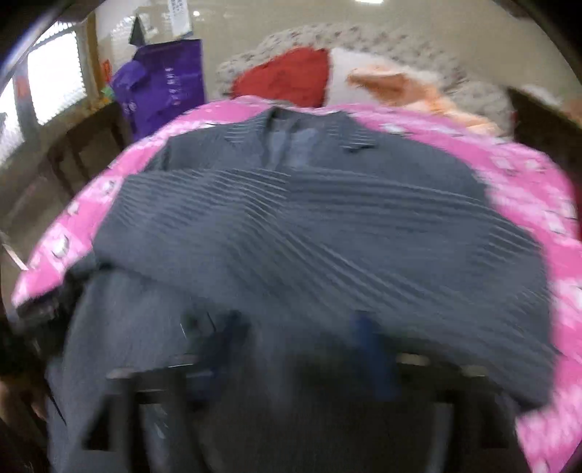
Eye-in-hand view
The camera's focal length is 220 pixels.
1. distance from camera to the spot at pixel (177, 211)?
Approximately 19.8 cm.
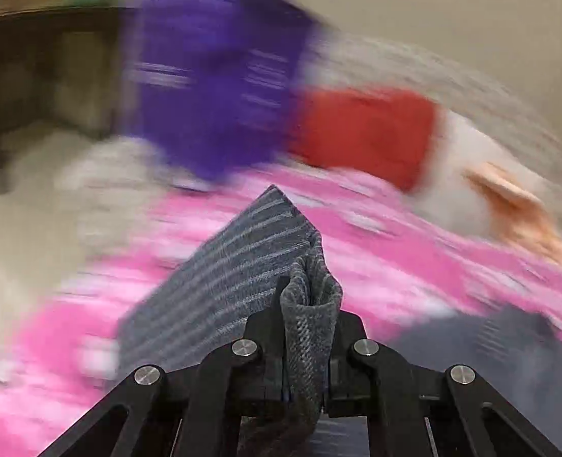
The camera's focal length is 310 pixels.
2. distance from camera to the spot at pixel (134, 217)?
Approximately 45.1 cm.
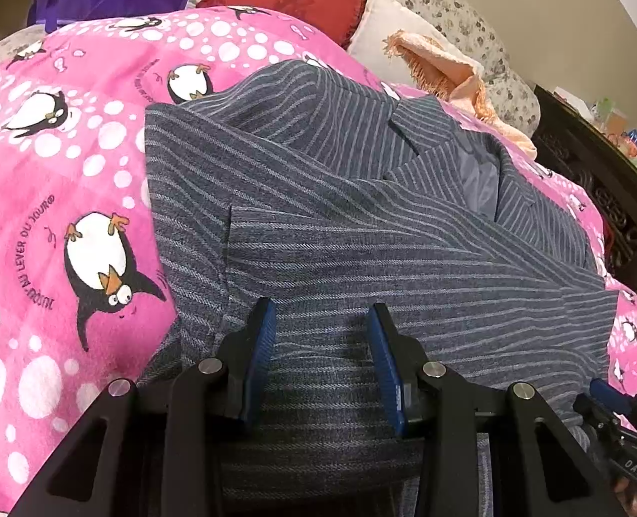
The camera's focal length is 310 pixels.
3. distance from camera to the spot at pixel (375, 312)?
Approximately 11.5 cm.
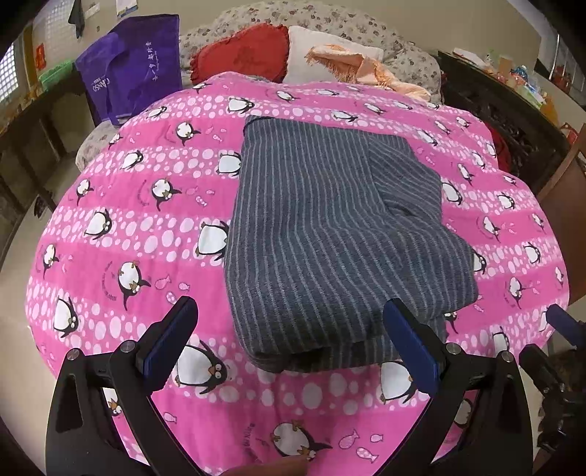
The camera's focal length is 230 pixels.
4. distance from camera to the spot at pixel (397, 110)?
Approximately 41.7 cm.
